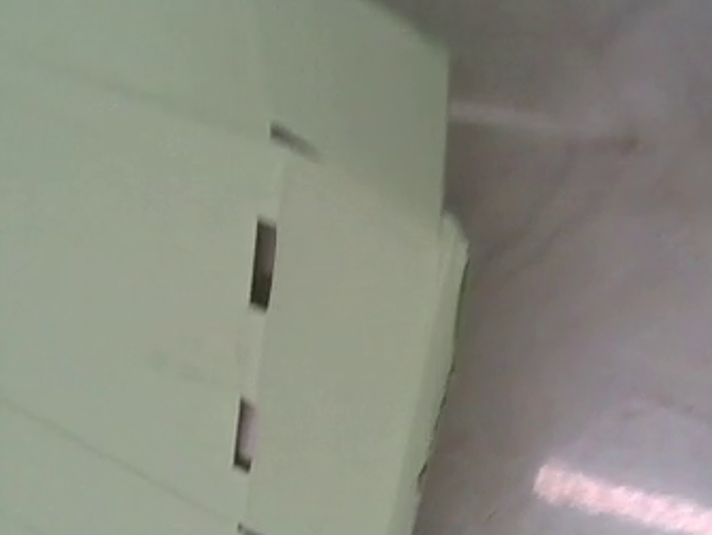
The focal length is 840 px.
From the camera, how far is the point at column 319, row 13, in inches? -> 6.5 in.
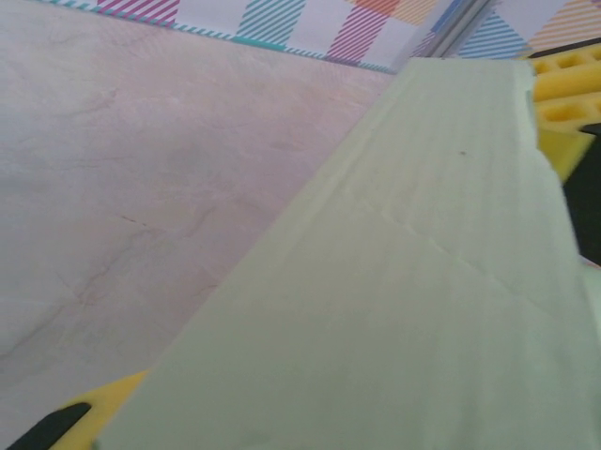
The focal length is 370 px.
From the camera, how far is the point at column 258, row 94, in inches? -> 17.3 in.
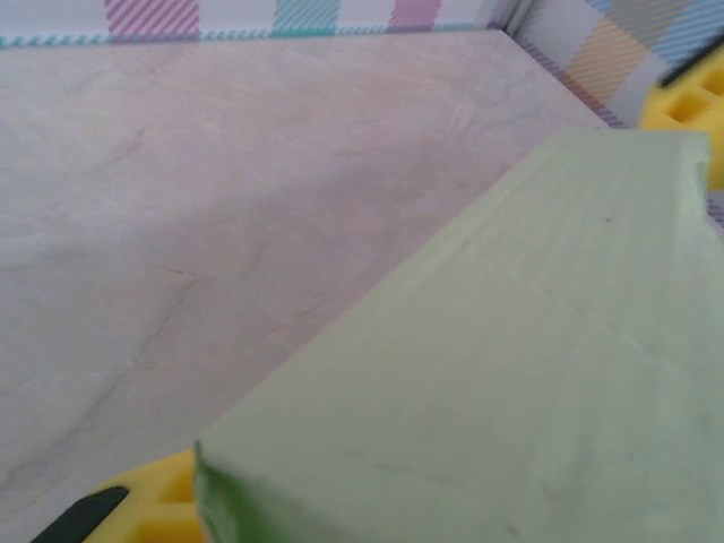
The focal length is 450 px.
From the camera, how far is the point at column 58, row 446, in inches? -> 8.6 in.
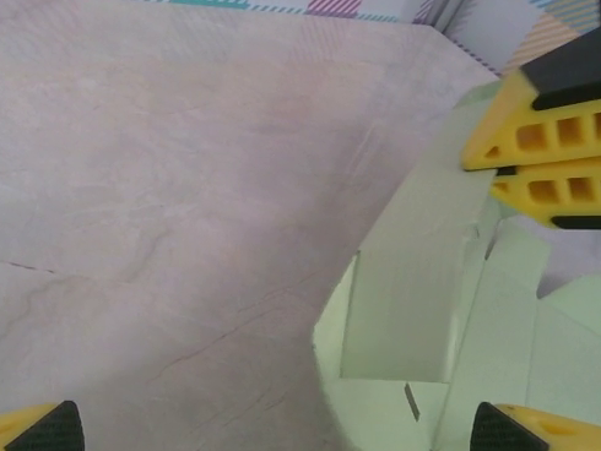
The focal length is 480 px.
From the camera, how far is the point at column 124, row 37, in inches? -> 14.1 in.
